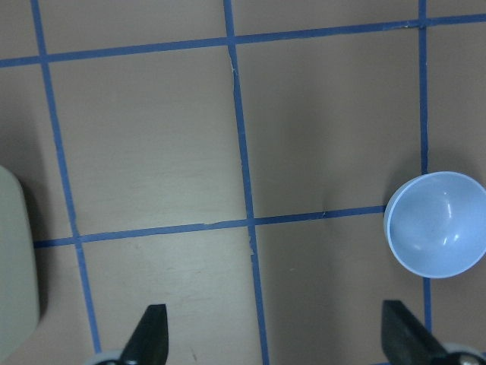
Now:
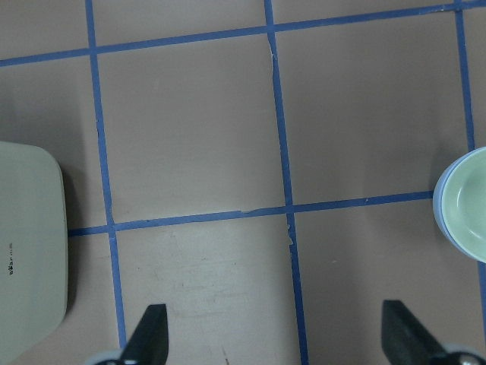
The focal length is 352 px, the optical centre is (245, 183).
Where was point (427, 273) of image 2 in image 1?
[375, 278]
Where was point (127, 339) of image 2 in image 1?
[99, 340]
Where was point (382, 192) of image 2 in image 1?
[338, 205]
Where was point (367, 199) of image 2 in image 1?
[324, 212]
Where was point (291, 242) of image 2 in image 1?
[252, 253]
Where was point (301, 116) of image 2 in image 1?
[262, 132]
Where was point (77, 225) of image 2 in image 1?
[42, 237]
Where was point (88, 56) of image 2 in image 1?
[39, 65]
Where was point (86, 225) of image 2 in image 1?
[51, 237]
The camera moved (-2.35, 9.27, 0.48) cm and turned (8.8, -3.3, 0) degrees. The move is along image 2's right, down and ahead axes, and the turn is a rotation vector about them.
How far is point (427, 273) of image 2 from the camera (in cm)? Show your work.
Match in image 1: (375, 278)
Lens distortion: small
With the camera's turn undone = (375, 278) rotated by (-8.8, 3.3, 0) degrees = (407, 342)
Parallax in y = 342 - 273 = 69 px
Pixels from centre = 342 - 183 = 159 px
Depth = (focal length * move down - pixels from centre * move ahead) / parallax = (352 * 9.27 - 159 * 0.48) / 69 = (3263.04 - 76.32) / 69 = 3186.72 / 69 = 46.2 cm
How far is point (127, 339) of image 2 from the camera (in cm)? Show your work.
Match in image 1: (99, 340)
Lens distortion: small
With the camera's turn undone = (99, 340) rotated by (-8.8, 3.3, 0) degrees = (111, 405)
Parallax in y = 405 - 339 = 66 px
Pixels from centre = 405 - 183 = 222 px
Depth = (focal length * move down - pixels from centre * move ahead) / parallax = (352 * 9.27 - 222 * 0.48) / 66 = (3263.04 - 106.56) / 66 = 3156.48 / 66 = 47.8 cm
